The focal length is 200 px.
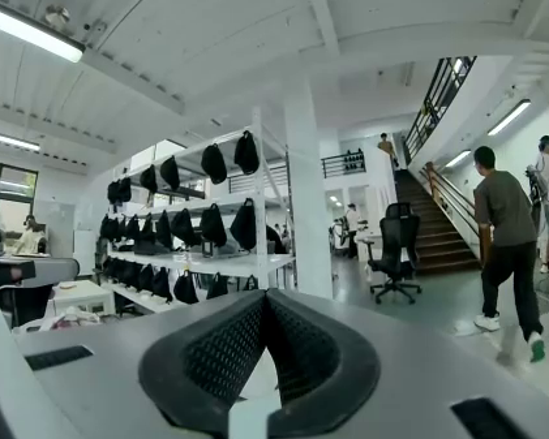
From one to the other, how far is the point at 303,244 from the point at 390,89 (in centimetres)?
614.3

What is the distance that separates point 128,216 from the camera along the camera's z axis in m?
1.606

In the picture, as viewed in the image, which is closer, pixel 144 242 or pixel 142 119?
pixel 144 242

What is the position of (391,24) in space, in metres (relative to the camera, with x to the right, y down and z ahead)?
(1.035, -1.636, 1.057)

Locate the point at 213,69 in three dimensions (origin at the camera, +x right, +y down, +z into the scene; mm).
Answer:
(-632, -1515, 1618)

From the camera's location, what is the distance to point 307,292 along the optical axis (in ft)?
4.632

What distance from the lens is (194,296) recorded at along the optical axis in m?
1.206

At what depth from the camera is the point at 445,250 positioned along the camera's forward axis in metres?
2.859

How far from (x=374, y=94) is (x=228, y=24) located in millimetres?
5552

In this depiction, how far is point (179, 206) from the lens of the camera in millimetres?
1320

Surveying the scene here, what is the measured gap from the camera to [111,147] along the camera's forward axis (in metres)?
2.755

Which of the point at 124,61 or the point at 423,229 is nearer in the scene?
the point at 124,61

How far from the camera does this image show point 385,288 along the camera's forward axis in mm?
2220

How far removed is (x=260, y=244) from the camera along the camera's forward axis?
1.060 m

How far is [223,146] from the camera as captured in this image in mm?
1278

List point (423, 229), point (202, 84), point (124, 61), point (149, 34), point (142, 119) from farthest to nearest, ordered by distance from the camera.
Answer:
1. point (423, 229)
2. point (142, 119)
3. point (202, 84)
4. point (124, 61)
5. point (149, 34)

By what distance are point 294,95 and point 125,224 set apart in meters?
1.968

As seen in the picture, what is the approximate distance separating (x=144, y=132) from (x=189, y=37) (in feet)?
6.084

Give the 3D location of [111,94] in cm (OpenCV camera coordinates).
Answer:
(-196.2, -143.1, 164.8)

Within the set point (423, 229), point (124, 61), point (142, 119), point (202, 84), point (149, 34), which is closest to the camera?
point (149, 34)

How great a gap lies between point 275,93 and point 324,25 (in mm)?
807

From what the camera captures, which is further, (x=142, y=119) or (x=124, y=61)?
(x=142, y=119)

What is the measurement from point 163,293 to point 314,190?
1.321 meters
